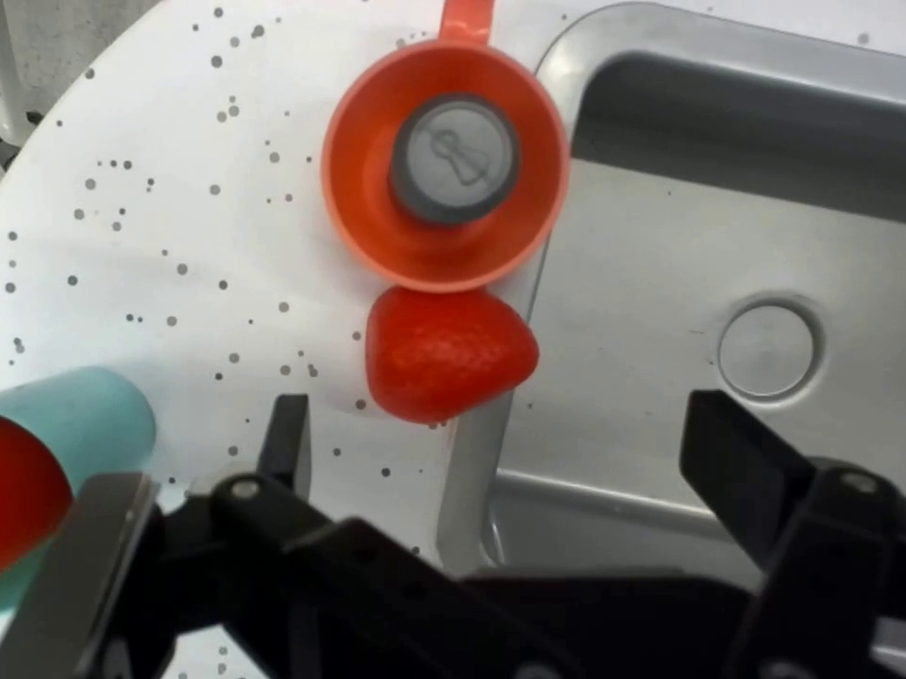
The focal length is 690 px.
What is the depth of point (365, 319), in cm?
22.2
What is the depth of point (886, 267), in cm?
26.4
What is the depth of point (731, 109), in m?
0.22
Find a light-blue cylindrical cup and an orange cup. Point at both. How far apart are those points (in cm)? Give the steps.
Light-blue cylindrical cup: at (79, 408), depth ≈ 18.5 cm
Orange cup: at (432, 257), depth ≈ 18.3 cm
Gap in the image plane ≈ 10.2 cm
Depth gap = 18.5 - 18.3 = 0.2 cm
Straight-line distance = sqrt(gap in the image plane^2 + depth gap^2) = sqrt(10.2^2 + 0.2^2) = 10.2 cm
